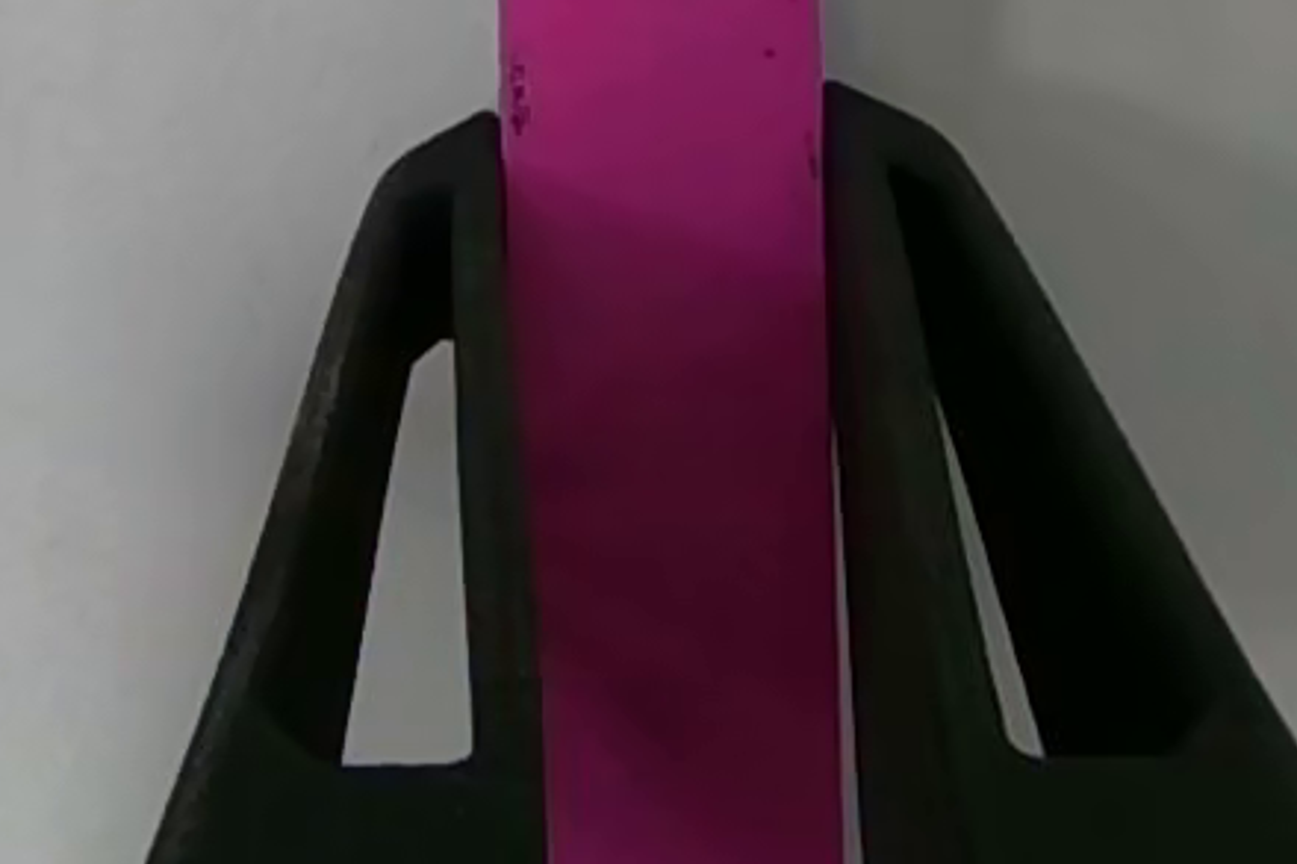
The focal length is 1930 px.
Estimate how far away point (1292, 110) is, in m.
0.12
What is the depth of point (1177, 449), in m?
0.12
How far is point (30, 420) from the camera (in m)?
0.14
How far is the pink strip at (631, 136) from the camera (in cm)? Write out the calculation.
Actual size ≈ 2.0 cm
Edge pixels: (502, 144), (823, 126)
Size in the image = √((823 − 502)² + (144 − 126)²) = 322 px
Distance from the camera = focal length × actual size / size in the image = 1930 × 2.0 / 322 = 12.0 cm
